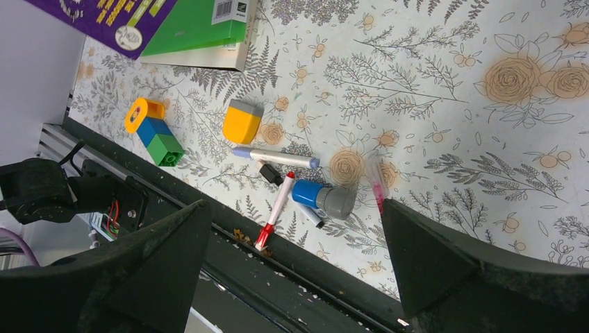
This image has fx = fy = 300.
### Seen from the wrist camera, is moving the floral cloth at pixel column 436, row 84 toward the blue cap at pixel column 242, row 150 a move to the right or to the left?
Left.

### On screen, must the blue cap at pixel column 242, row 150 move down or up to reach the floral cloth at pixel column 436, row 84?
Up.

